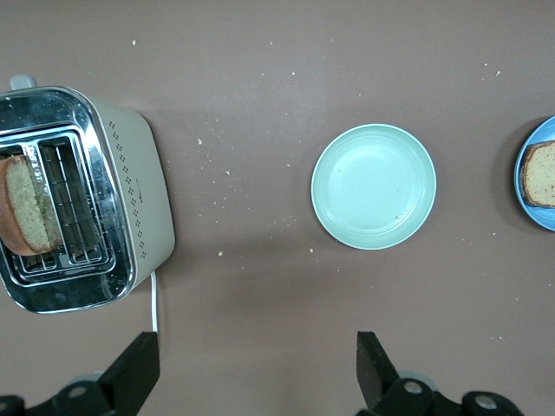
Question: Suppose the toaster gets flicked horizontally so it leaves the picture as soon as possible. Does it go right or left?
Answer: Left

Question: If this photo were flipped left to right, which half would the blue plate seen at 375,173 appear in, right or left?
Answer: Left

